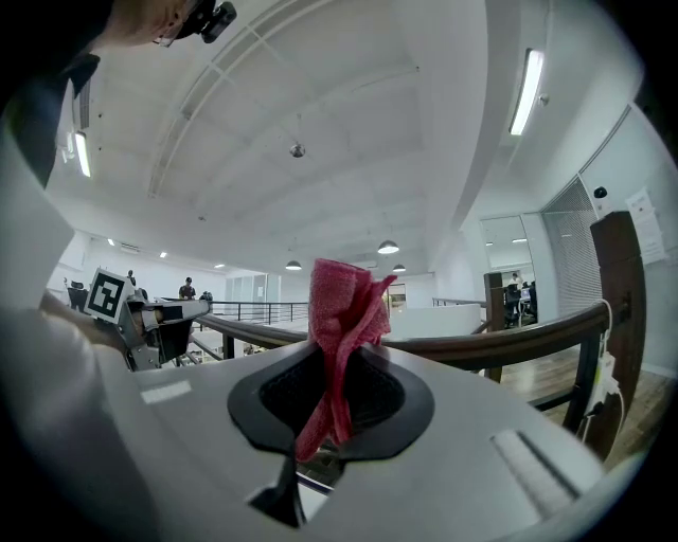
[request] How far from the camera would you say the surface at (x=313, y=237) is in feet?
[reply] Around 16.9 ft.
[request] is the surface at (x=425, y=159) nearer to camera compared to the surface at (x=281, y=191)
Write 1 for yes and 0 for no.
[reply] 1
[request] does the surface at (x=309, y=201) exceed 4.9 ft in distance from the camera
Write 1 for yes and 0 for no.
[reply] 1
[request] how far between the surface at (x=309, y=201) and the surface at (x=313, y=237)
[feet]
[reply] I'd say 5.7 ft.
